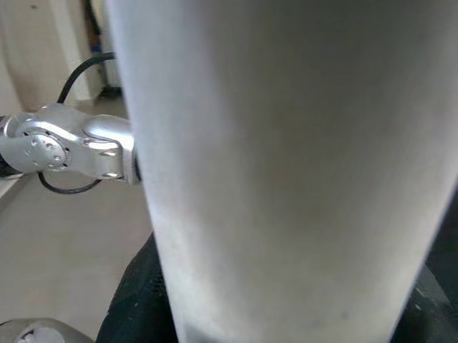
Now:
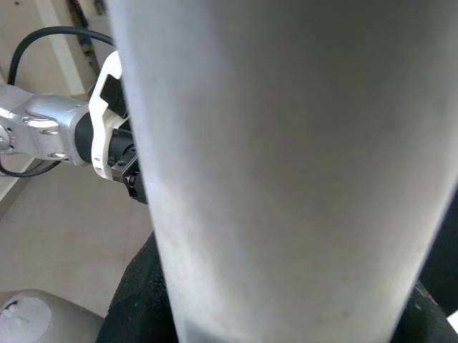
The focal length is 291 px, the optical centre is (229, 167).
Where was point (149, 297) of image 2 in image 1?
on the gripper
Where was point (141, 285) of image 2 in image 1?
on the gripper
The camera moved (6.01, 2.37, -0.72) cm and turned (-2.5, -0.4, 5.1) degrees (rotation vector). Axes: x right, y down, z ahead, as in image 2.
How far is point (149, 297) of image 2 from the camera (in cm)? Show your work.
Same point in image 1: it moves with the camera, so can't triangulate
Depth ≈ 6.8 cm
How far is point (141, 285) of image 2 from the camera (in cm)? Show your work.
Same point in image 1: it moves with the camera, so can't triangulate
Depth ≈ 6.8 cm
